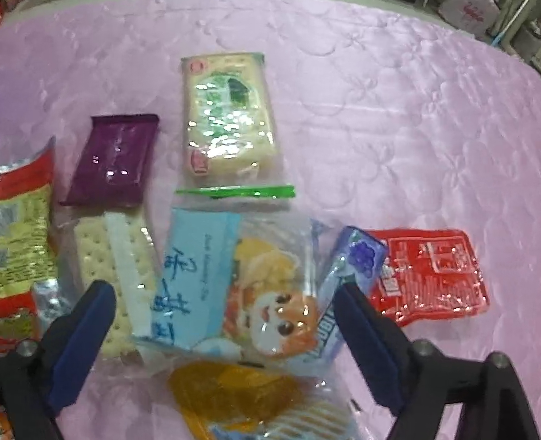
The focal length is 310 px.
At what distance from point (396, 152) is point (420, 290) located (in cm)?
10.0

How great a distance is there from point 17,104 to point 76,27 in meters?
0.12

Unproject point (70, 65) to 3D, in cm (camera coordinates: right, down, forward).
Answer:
(-18.1, -14.3, 21.2)

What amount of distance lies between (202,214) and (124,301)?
0.196 feet

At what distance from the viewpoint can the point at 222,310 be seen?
0.371 feet

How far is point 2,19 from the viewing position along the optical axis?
0.91m

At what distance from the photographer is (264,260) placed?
0.13 meters

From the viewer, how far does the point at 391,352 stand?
0.244ft

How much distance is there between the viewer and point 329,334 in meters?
0.14

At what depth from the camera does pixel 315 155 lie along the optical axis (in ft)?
0.65

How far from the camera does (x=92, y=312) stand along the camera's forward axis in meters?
0.08

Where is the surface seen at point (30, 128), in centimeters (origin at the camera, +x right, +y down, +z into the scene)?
(-19.1, -7.3, 18.2)

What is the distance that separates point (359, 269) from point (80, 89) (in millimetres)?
247

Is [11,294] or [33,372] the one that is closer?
[33,372]

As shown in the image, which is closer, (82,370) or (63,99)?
(82,370)

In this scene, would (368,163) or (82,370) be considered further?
(368,163)

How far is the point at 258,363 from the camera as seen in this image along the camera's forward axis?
10.3cm
